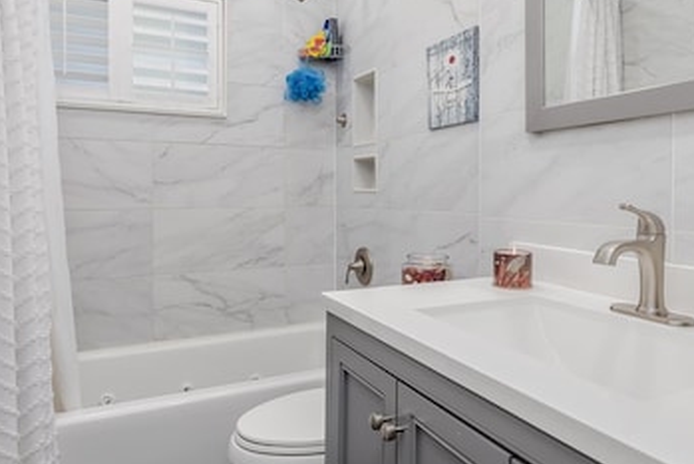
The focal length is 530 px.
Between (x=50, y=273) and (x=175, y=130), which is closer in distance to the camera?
(x=50, y=273)

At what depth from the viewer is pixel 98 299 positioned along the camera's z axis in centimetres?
246

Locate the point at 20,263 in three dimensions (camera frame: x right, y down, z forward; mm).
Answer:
(-909, 84, 1607)

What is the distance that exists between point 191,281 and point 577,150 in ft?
6.33

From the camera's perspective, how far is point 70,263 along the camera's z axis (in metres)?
2.40

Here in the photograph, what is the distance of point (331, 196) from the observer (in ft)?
9.31

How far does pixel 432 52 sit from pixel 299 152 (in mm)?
1051

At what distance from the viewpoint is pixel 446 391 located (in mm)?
800

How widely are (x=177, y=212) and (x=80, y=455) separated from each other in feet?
3.63

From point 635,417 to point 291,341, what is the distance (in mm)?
2289

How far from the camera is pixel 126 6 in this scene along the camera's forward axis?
94.9 inches

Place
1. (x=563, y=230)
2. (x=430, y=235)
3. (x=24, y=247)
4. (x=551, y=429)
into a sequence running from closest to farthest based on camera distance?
(x=551, y=429) < (x=563, y=230) < (x=24, y=247) < (x=430, y=235)

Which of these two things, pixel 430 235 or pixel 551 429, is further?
pixel 430 235

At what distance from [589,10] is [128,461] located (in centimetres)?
192

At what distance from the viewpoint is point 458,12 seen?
5.80 ft

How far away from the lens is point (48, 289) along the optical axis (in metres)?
1.66

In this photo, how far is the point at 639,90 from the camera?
3.50 feet

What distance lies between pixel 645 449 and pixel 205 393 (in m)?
1.68

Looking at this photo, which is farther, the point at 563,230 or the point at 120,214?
the point at 120,214

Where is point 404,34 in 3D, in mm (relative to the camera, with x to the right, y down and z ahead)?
(243, -805, 2096)

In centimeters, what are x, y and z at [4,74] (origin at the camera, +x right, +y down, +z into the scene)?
(-96, -45, 160)

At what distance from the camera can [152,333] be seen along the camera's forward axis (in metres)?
2.55

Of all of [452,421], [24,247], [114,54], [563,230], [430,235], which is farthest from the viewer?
[114,54]
